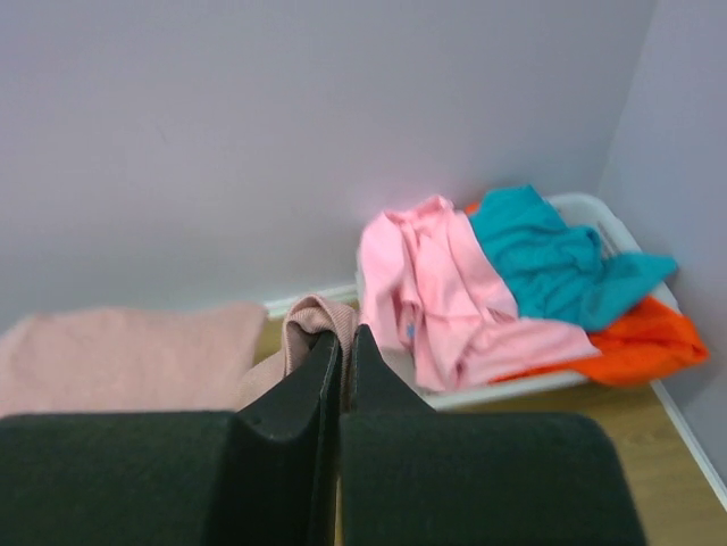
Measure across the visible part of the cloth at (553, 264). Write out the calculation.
Actual size ≈ 21.4 cm
Endpoints: (471, 222), (632, 305)
Apparent size = √((632 − 471)² + (305 − 222)²) = 181 px
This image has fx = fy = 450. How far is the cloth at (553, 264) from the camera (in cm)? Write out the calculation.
Distance from the camera = focal length × actual size / apparent size = 450 × 21.4 / 181 = 53.2 cm
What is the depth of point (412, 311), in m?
0.580
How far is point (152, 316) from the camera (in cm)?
68.7
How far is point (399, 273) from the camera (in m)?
0.561
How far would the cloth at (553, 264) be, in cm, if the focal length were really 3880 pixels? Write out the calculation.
Distance from the camera = focal length × actual size / apparent size = 3880 × 21.4 / 181 = 458.7 cm
